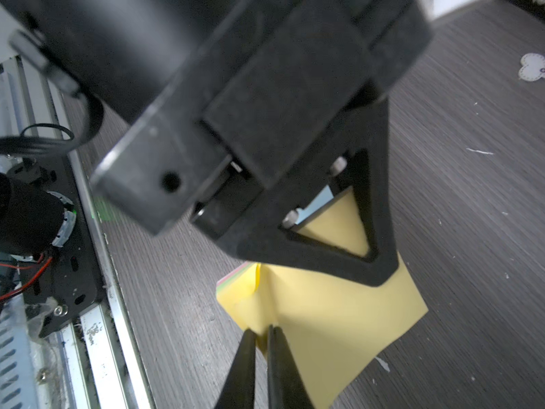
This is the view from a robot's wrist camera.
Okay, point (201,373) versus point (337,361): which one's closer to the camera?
point (337,361)
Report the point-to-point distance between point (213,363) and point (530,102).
39.5 centimetres
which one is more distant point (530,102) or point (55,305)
point (530,102)
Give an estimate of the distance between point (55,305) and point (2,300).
5.7 centimetres
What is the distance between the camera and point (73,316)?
20.9 centimetres
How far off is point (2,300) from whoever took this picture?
21.4 centimetres
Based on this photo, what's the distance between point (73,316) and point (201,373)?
13.3 centimetres
